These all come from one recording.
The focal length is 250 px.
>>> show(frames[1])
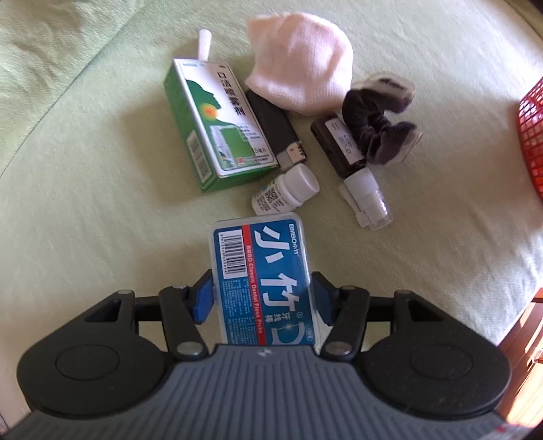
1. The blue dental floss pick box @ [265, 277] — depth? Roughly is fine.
5 in
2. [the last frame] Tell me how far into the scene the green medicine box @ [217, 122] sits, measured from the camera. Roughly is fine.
7 in
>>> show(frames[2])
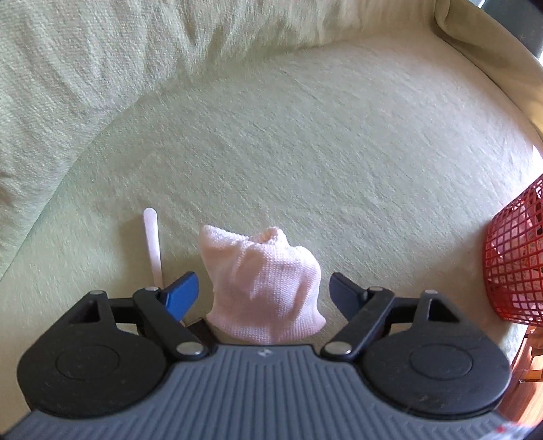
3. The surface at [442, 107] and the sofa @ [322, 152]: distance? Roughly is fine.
10 in
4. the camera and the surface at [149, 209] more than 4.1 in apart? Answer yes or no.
yes
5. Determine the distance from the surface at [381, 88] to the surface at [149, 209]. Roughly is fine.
13 in
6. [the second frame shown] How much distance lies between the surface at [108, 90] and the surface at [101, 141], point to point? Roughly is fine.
4 in
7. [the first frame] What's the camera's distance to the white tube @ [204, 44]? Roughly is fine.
8 in
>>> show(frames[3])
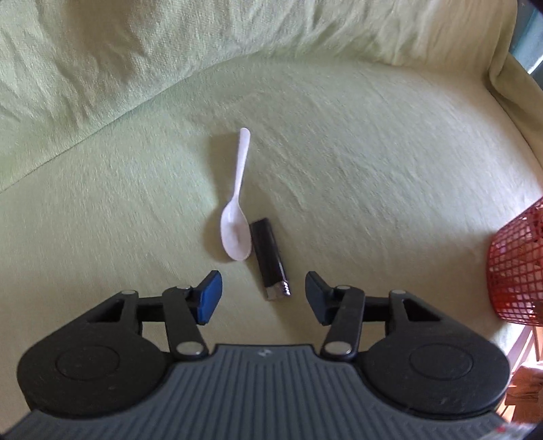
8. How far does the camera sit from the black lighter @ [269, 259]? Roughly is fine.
9 in
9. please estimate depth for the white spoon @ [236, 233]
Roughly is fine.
10 in
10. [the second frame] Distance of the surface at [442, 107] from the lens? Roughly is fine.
12 in
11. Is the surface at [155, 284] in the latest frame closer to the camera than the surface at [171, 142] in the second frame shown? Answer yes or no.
yes
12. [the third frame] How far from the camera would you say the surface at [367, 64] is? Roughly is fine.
15 in
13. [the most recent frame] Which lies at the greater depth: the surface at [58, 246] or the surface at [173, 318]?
the surface at [58, 246]
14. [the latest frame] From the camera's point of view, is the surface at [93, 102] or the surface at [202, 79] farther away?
the surface at [202, 79]
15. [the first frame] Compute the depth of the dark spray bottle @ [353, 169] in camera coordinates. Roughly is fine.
7 in
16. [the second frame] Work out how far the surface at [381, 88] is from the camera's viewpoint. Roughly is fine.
12 in
